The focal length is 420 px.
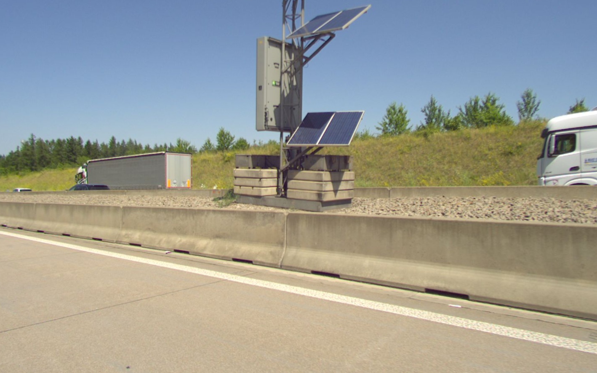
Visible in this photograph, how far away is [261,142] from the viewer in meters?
52.8

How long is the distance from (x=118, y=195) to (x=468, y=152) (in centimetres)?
2537

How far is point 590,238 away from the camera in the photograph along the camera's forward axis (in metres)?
4.97

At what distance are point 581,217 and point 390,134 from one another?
34.2 meters

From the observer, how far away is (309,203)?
882cm

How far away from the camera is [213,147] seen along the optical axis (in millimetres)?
57704

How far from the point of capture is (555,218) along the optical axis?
6.29 meters

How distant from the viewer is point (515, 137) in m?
31.5

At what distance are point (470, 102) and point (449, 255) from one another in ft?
119

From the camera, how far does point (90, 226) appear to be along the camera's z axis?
1234 cm

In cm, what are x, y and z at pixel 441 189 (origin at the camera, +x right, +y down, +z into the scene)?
(312, 6, 943)

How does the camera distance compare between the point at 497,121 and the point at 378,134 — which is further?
the point at 378,134

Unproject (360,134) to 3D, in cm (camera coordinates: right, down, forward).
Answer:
(627, -518, 4302)

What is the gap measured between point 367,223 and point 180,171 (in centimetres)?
2615

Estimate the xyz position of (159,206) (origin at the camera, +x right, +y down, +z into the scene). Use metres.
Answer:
(-4.18, 0.58, 12.44)

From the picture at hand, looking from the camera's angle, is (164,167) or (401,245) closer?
(401,245)

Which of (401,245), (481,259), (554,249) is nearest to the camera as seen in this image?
(554,249)

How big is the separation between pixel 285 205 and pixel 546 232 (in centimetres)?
523

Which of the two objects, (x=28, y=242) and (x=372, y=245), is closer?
(x=372, y=245)

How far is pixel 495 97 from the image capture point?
123ft

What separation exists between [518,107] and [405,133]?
968cm

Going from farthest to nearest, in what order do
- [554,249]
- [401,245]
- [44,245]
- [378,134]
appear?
[378,134] → [44,245] → [401,245] → [554,249]

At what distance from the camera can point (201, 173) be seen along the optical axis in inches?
1268
